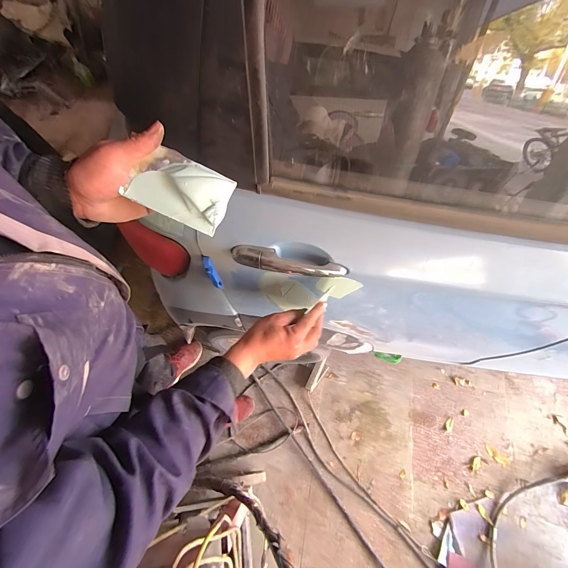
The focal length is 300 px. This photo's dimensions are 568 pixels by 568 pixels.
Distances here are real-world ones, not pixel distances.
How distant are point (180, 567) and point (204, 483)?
524 millimetres

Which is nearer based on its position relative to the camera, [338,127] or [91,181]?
[91,181]

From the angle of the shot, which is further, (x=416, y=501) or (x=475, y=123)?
(x=416, y=501)

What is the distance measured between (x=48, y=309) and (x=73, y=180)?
16.0 centimetres

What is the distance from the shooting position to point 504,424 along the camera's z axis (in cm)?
126.5

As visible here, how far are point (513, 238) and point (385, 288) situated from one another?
20.8 centimetres

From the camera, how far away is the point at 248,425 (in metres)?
1.294

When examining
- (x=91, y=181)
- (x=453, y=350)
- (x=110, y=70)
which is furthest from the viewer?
(x=453, y=350)

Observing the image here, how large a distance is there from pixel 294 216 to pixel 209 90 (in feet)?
0.701

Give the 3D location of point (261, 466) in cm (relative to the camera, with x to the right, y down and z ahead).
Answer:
(-9.1, 74.2, 120.2)

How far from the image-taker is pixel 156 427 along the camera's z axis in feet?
1.230

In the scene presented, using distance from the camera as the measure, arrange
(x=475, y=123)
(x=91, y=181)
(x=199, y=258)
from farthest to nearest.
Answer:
(x=475, y=123)
(x=199, y=258)
(x=91, y=181)

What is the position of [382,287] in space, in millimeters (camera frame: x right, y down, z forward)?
(184, 6, 552)

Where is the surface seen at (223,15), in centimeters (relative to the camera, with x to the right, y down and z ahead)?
(-6.8, -30.0, 32.9)

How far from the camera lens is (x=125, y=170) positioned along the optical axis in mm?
341

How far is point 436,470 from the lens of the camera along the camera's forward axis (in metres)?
1.206

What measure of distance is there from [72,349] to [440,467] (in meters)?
1.440

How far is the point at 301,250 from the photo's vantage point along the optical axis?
531 millimetres

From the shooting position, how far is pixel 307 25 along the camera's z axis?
127.5cm

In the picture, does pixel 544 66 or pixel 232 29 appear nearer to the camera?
pixel 232 29

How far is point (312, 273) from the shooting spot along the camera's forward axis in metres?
0.532

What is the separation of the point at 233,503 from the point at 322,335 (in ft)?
1.881

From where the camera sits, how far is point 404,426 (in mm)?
1276
